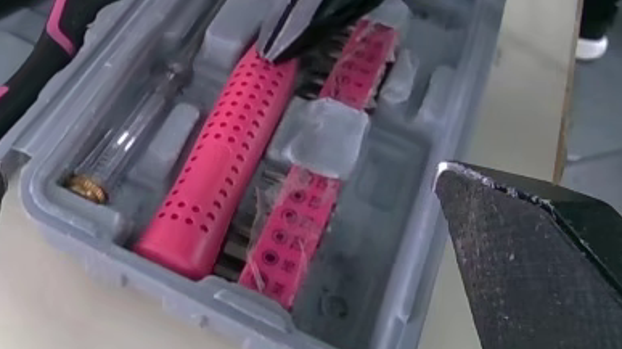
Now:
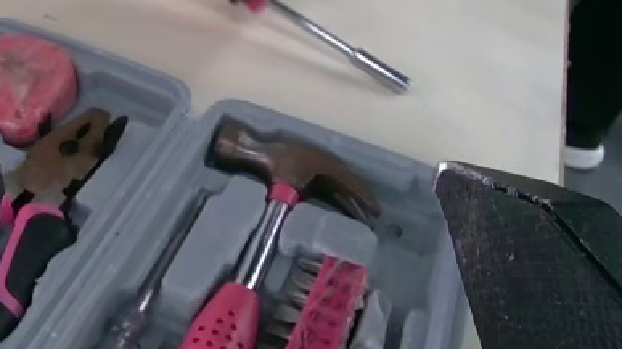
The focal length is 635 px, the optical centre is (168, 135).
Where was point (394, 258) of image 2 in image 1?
[422, 27]
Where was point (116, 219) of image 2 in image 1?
out of view
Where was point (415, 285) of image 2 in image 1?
[441, 51]
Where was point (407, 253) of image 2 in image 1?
[434, 26]
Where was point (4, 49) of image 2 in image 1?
out of view
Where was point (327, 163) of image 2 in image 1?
out of view
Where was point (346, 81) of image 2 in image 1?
out of view
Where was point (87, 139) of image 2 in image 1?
out of view
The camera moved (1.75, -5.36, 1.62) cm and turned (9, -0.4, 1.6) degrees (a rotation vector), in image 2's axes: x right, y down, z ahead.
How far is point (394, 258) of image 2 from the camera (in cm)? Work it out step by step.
Same point in image 1: (422, 27)
Lens distortion: small
Corrected for the turn = (422, 27) rotated by (-9, 0.4, -1.6) degrees = (422, 121)
Shift in y = 121 − 258 = -137 px
Pixels from centre = 121 − 135 = -14 px
Depth = (focal length × move down − pixels from centre × move ahead) / shift = (635 × (-5.36) − (-14) × 1.62) / (-137) = (-3403.6 − (-22.68)) / (-137) = -3380.92 / (-137) = 24.7 cm
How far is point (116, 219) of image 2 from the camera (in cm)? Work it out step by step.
Same point in image 1: out of view, so can't triangulate
Depth by eye ≈ 24.0 cm
